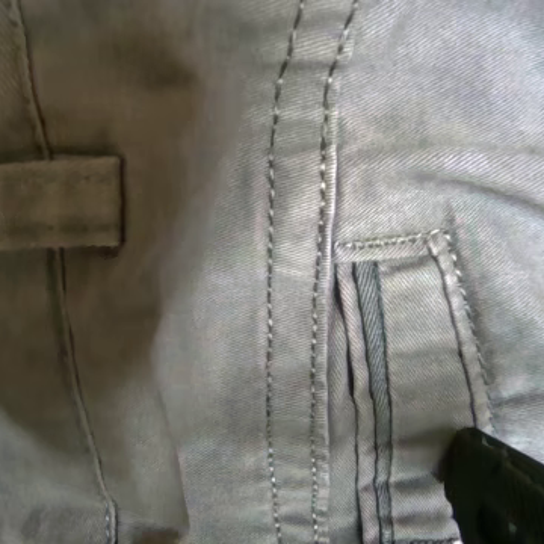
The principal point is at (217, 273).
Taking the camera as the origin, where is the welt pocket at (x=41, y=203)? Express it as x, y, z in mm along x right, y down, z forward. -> [-29, -12, 81]
